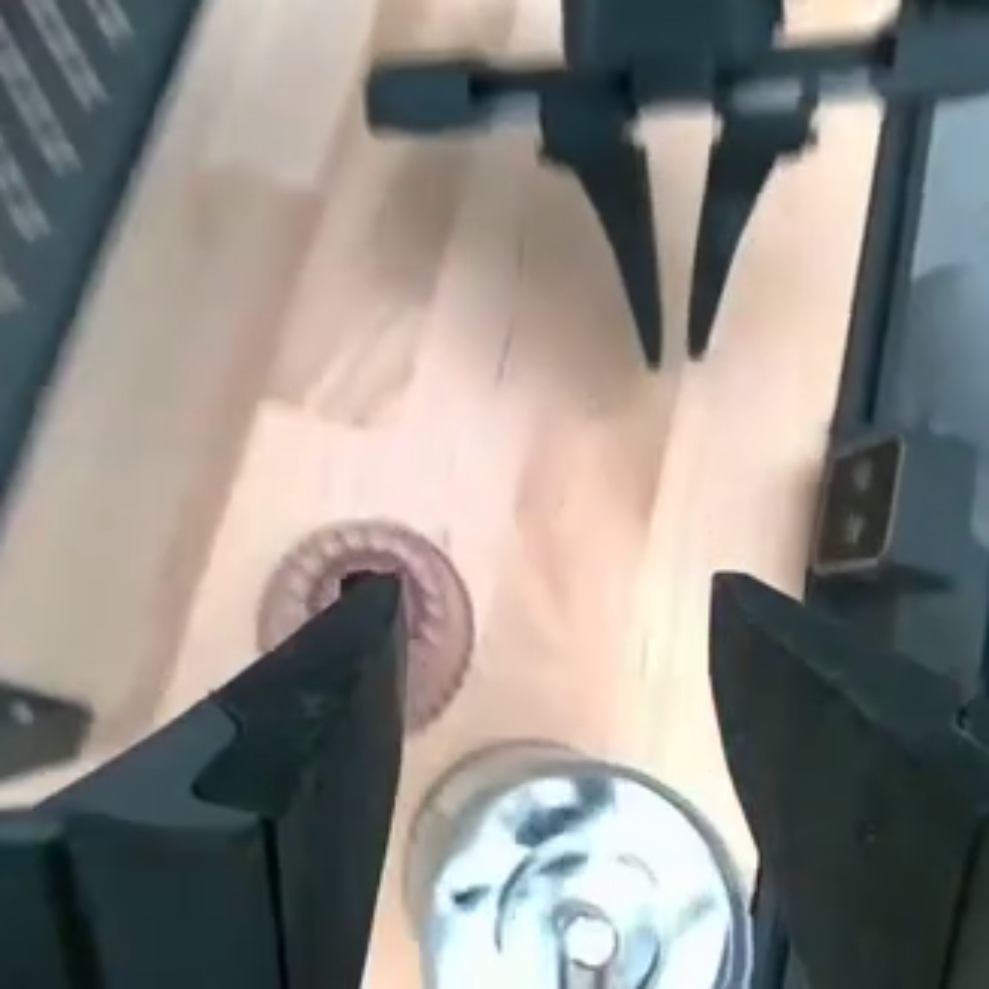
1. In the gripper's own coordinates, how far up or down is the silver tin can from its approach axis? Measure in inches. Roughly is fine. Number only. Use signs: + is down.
4
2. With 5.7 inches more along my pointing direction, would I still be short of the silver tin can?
No
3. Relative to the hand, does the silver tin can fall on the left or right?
right
